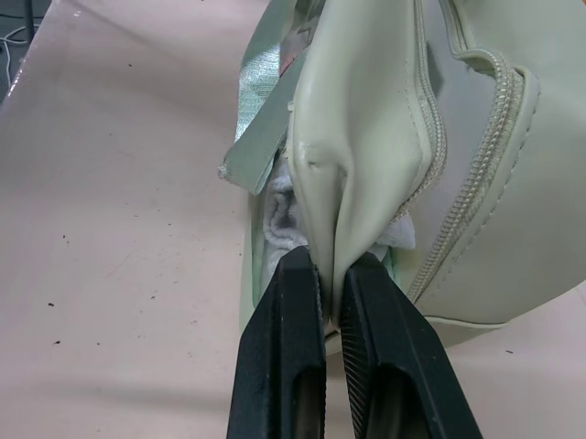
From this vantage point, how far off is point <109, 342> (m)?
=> 0.169 m
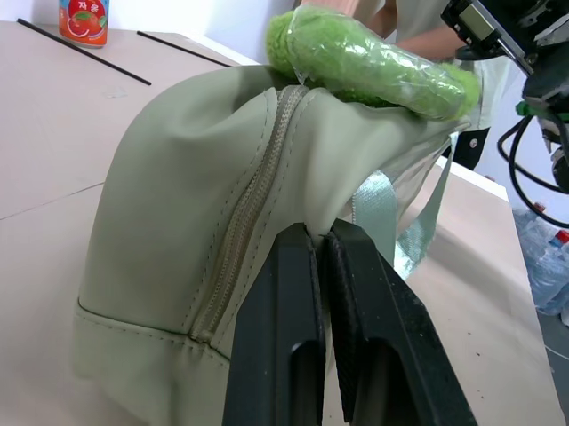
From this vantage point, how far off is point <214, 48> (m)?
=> 0.800 m
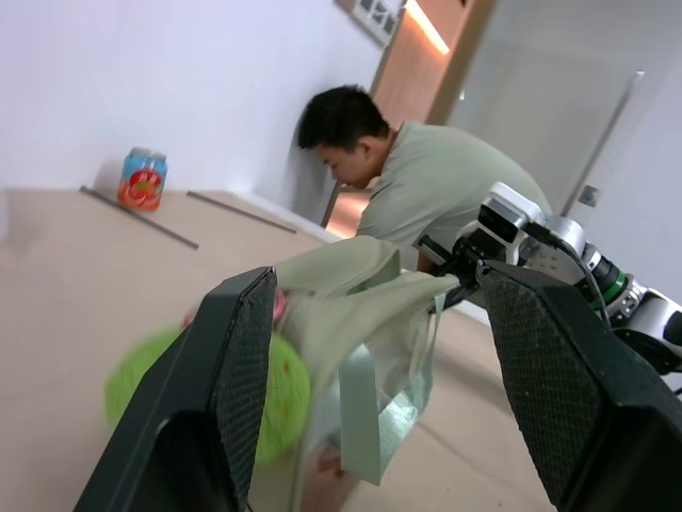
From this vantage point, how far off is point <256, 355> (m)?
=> 0.081 m
